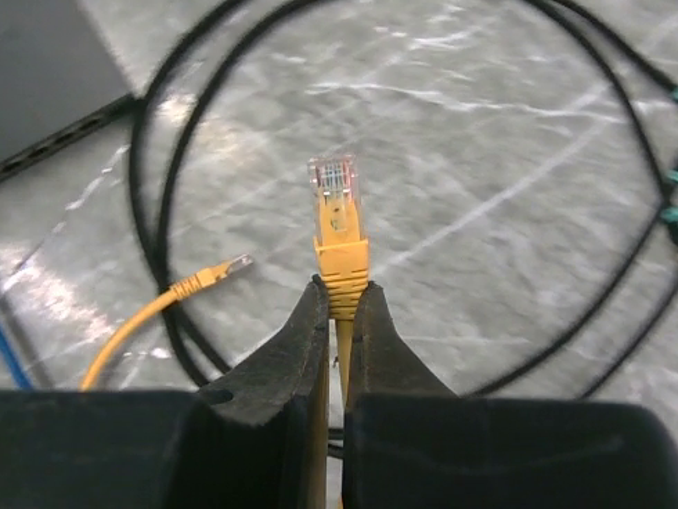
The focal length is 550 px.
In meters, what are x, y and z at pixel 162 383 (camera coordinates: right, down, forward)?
(-0.096, 0.070, 0.305)

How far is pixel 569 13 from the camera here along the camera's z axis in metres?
0.34

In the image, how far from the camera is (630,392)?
0.34 meters

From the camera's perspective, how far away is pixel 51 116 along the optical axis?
27.4cm

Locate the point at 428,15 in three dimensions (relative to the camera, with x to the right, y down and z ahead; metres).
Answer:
(0.055, -0.147, 0.326)

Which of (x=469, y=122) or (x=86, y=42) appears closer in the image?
(x=86, y=42)

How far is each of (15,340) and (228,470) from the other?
0.30m

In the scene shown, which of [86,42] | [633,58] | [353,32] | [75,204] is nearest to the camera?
[86,42]

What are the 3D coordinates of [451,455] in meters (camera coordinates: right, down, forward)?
(0.007, 0.012, 0.032)

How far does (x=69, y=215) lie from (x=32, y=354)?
76 mm

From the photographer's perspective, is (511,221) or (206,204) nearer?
(206,204)

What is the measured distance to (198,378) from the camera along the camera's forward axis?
0.30 metres

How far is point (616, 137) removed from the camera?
341mm

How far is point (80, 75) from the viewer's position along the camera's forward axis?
27.6 centimetres

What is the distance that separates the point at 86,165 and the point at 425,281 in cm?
20.1

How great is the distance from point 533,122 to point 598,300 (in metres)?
0.12

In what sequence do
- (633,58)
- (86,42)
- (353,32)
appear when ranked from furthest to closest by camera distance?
(633,58) → (353,32) → (86,42)

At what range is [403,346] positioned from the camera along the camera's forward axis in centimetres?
9.9

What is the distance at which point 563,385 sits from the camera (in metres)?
0.34

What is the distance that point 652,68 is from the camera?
339mm

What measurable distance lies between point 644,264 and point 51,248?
35.4 cm

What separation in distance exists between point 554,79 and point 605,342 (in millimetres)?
170

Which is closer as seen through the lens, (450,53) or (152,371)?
(152,371)
